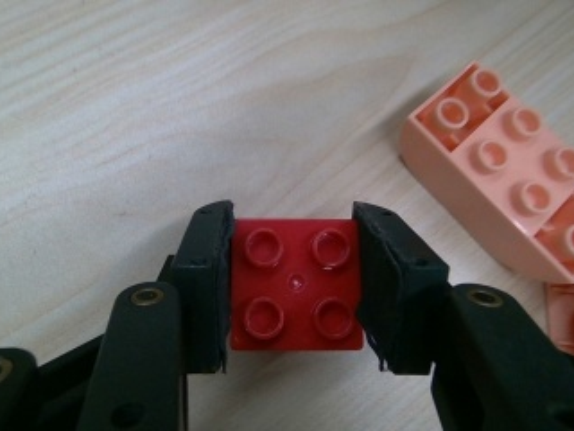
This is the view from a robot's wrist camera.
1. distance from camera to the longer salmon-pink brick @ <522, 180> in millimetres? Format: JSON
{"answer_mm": 114}
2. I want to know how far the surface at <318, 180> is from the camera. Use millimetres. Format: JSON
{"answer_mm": 127}
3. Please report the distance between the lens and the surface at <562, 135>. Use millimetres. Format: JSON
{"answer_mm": 145}
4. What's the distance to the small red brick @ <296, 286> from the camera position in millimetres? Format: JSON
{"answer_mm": 89}
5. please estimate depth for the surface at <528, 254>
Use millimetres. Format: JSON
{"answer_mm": 115}
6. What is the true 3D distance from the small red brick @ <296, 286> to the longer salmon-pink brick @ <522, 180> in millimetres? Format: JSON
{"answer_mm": 74}
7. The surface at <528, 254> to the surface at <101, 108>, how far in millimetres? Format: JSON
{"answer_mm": 136}
